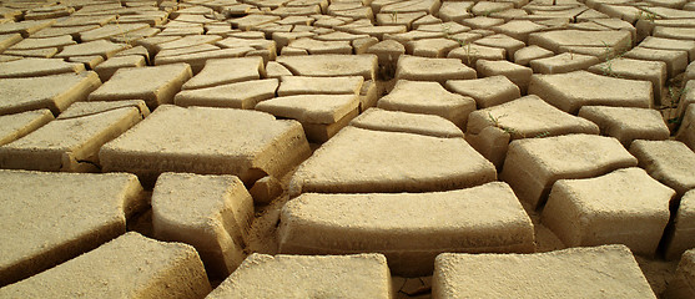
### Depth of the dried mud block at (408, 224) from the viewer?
Maybe 59.7cm.

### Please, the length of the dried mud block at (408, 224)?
25.0cm end to end.

